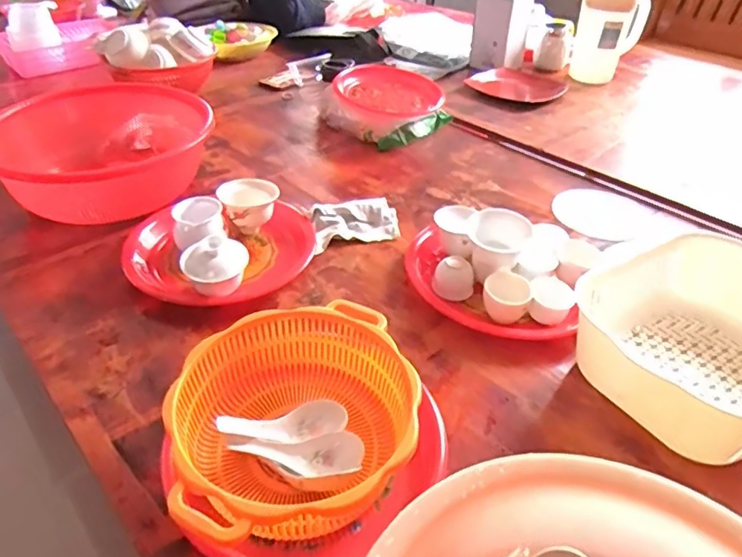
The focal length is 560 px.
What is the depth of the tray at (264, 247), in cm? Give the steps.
Opposite edges: (120, 257), (314, 249)
True size ≈ 27.2 cm
Size in pixels = √((314 − 120)² + (257 − 249)²) = 194 px
Depth = focal length × true size ÷ size in pixels = 560 × 27.2 ÷ 194 = 78.5 cm
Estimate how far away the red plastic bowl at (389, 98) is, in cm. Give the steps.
Opposite edges: (327, 124), (424, 75)
True size ≈ 23.3 cm
Size in pixels = √((424 − 327)² + (124 − 75)²) = 109 px
Depth = focal length × true size ÷ size in pixels = 560 × 23.3 ÷ 109 = 119.7 cm
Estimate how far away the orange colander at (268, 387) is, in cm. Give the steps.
Opposite edges: (162, 418), (417, 418)
True size ≈ 23.8 cm
Size in pixels = 417 − 162 = 255 px
Depth = focal length × true size ÷ size in pixels = 560 × 23.8 ÷ 255 = 52.3 cm
